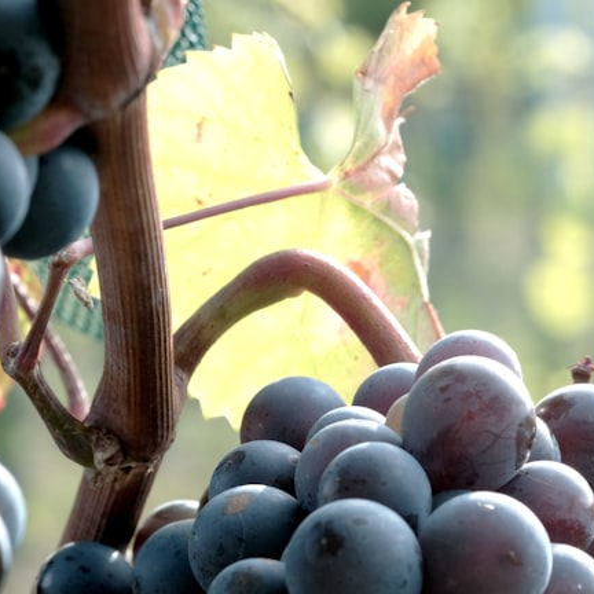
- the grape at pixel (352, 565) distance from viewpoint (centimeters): 24.3
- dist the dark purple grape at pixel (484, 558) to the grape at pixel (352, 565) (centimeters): 1.5
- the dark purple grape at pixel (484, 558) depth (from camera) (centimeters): 24.8
